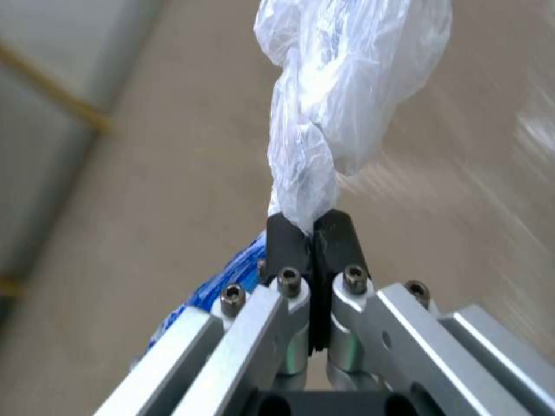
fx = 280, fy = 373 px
How far is the spot at pixel x=318, y=362 from me, looking through this camera? In cm, please.
Answer: approximately 39.1cm
Please report the distance between the lens and the spot at pixel x=314, y=88. In cm, please.
Answer: approximately 10.4cm
Between the spot at pixel x=311, y=69 and the spot at pixel x=391, y=133, which is nearer the lens?
Answer: the spot at pixel x=311, y=69
The spot at pixel x=343, y=141: less than 8.1cm from camera? True or false?
Answer: false
